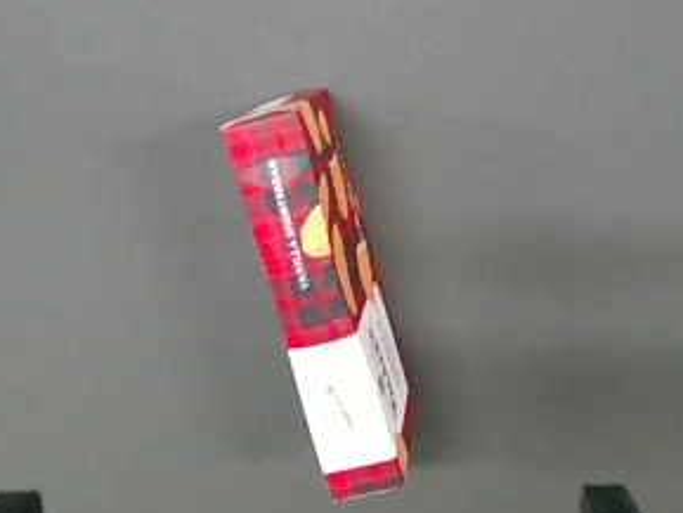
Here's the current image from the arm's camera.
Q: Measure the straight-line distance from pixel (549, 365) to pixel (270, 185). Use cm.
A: approx. 22.7 centimeters
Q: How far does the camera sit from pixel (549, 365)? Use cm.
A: approx. 57.9 centimeters
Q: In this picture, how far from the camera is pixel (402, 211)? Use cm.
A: approx. 56.5 centimeters
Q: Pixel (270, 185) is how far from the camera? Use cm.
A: approx. 46.6 centimeters
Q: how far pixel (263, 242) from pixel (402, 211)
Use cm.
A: approx. 12.2 centimeters
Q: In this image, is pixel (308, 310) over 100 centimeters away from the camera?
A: no
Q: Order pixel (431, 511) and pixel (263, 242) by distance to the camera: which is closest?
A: pixel (263, 242)
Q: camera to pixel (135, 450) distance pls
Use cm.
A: approx. 62.8 centimeters
